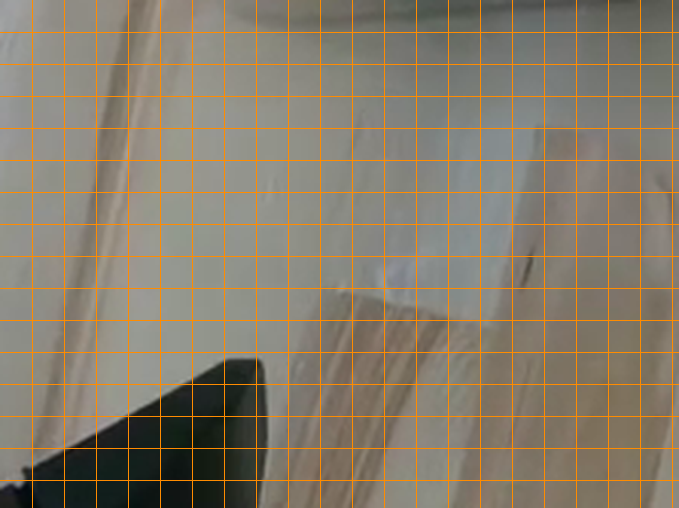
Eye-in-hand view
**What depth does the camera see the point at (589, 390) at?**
8.7 in

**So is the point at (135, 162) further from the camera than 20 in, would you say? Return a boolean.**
false

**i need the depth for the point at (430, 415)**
9.0 in

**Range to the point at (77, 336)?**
9.7 in

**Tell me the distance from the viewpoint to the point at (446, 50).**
9.1 in

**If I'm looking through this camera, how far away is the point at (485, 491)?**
8.9 in

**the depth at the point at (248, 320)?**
9.4 in

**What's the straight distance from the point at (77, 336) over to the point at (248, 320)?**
1.7 in

